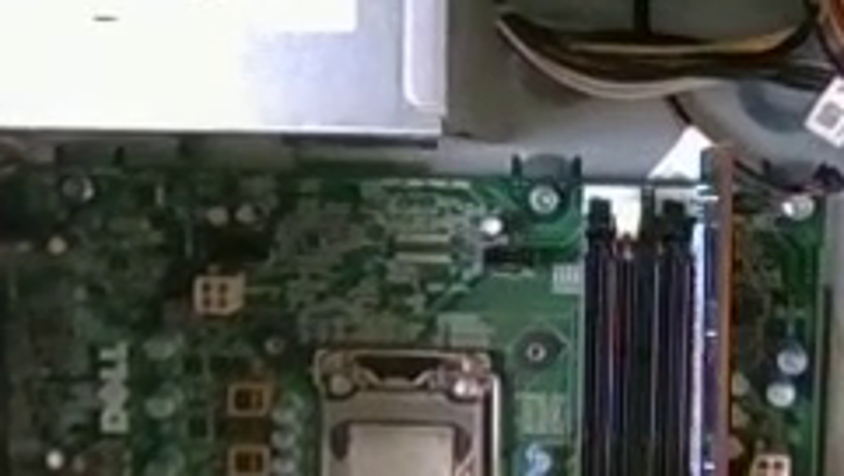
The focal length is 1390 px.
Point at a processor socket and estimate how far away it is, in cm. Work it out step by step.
Location: (407, 418)
Edge pixels: (322, 469), (497, 464)
Size in the image = √((497 − 322)² + (469 − 464)²) = 175 px
True size ≈ 5.0 cm
Depth = focal length × true size / size in the image = 1390 × 5.0 / 175 = 39.7 cm
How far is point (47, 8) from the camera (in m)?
0.245
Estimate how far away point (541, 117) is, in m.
0.398
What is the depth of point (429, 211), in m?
0.392
